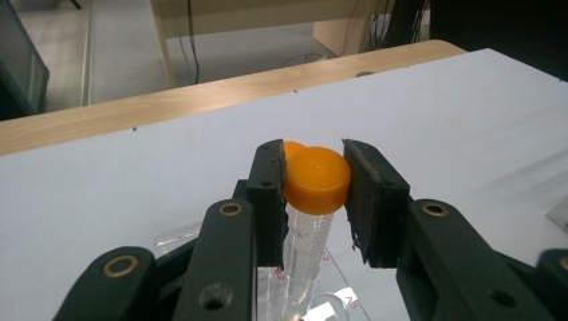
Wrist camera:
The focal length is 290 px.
Question: please estimate depth for the tube at pixel (315, 179)
I need it in cm. Format: JSON
Answer: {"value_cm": 9.4}

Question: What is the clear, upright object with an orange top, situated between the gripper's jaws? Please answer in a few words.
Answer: A capped plastic test tube

Question: Need depth of the point at (298, 63) from the camera. I need it in cm. Format: JSON
Answer: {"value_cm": 195.9}

Question: Tell me the distance between the camera and the point at (67, 189). I need it in cm. Format: JSON
Answer: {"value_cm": 25.3}

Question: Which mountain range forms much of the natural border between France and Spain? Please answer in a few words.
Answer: The Pyrenees

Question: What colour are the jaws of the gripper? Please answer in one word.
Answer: Black

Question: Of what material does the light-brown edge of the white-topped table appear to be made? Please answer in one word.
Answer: Wood

Question: What is the distance between the camera and the point at (334, 31) (cm)? Format: JSON
Answer: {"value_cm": 200.9}

